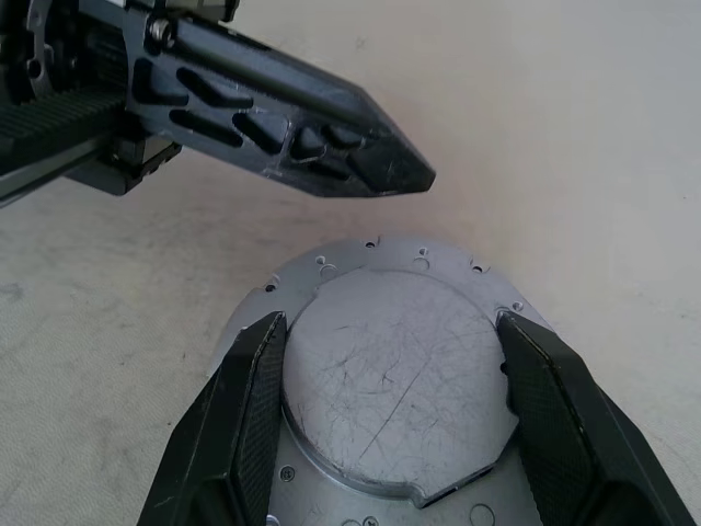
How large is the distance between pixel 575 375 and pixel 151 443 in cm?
10.8

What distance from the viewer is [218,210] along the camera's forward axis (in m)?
0.168

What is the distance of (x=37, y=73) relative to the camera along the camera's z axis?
0.095 meters

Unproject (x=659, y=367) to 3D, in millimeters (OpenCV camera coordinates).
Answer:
(98, 34, 134)

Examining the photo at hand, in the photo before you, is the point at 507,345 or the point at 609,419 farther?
the point at 507,345

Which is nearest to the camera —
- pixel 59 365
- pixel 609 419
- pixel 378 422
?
pixel 609 419

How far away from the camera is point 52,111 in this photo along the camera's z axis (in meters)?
0.086

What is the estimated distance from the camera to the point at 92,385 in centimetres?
12.9

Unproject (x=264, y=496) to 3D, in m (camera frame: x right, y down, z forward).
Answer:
(-0.015, 0.043, 0.078)

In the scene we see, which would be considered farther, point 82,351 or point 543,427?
point 82,351

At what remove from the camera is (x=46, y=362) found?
133mm

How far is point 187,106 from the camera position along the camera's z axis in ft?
0.313

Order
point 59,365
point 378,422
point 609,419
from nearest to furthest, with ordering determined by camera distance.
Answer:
1. point 609,419
2. point 378,422
3. point 59,365

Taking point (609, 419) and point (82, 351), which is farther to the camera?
point (82, 351)

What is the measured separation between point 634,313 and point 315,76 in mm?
131

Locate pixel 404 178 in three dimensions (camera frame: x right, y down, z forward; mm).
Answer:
(16, -21, 114)

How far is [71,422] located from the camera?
122 millimetres

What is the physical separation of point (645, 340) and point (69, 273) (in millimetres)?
198

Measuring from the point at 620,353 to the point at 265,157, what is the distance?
124mm

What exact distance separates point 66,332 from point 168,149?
7.1cm

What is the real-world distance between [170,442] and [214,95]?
0.229ft

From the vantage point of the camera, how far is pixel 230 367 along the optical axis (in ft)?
0.263

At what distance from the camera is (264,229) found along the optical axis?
162mm
